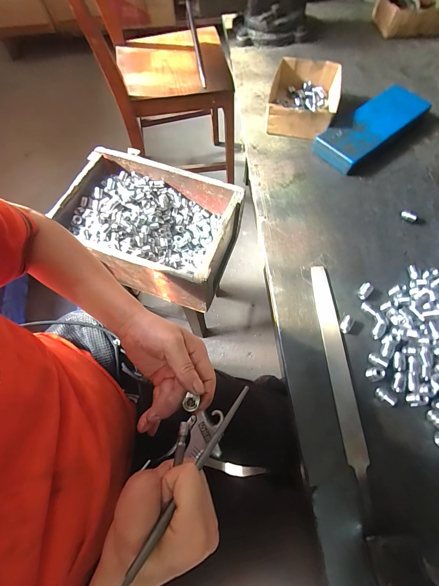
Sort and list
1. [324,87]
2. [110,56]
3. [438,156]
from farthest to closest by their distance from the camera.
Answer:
[110,56] → [324,87] → [438,156]

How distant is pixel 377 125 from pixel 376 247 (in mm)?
252

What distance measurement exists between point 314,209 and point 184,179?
0.29m

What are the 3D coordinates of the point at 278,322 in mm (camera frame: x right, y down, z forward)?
(83, 41, 369)

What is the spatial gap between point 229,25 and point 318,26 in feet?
0.77

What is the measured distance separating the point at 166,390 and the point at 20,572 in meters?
0.15

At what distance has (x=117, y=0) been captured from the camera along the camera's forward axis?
1.61 m

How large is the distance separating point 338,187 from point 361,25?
0.57 m

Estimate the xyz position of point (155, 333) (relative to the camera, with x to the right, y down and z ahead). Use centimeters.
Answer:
(-6.4, 4.1, 26.6)

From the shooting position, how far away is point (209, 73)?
798mm

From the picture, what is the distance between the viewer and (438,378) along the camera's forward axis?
311 millimetres

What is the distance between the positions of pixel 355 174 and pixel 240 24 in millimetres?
523

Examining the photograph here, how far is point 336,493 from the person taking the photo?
0.943ft

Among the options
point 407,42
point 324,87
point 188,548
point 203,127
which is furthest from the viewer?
point 203,127

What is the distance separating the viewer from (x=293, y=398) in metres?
0.33

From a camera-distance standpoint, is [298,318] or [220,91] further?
[220,91]

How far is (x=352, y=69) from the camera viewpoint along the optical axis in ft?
1.99

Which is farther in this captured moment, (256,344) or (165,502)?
(256,344)

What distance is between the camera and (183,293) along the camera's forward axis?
0.53m

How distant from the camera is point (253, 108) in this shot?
0.56 meters

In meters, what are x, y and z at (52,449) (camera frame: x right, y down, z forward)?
(-0.148, 0.138, 0.233)

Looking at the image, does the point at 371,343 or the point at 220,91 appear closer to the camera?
the point at 371,343

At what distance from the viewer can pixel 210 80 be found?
0.80m
